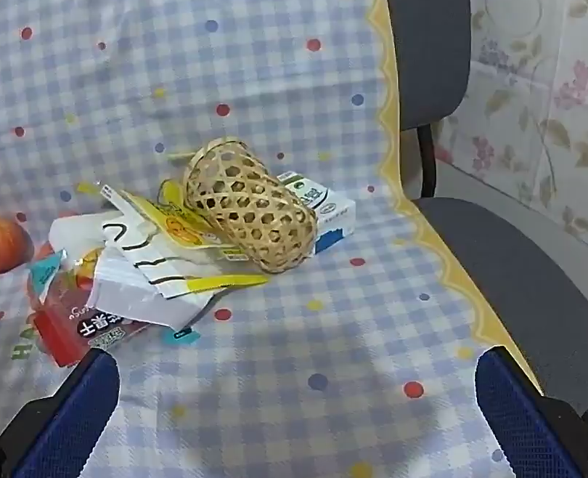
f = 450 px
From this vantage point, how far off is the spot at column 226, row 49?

45.8 cm

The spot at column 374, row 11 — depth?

46.2 cm

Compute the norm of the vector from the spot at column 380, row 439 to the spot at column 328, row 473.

4.2 cm

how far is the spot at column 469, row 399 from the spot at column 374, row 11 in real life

41.5 cm

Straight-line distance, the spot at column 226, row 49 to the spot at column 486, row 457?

45.6 cm

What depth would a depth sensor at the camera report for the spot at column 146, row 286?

33.6 cm

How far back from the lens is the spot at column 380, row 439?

27.1 cm

